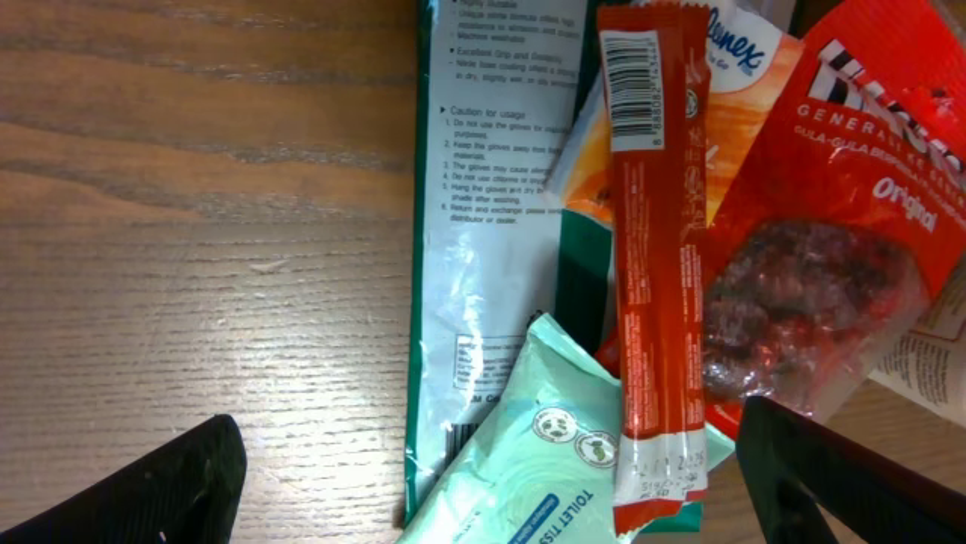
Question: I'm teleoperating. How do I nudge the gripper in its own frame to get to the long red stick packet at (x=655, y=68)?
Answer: 1.9 in to the right; 2.6 in up; 2.9 in forward

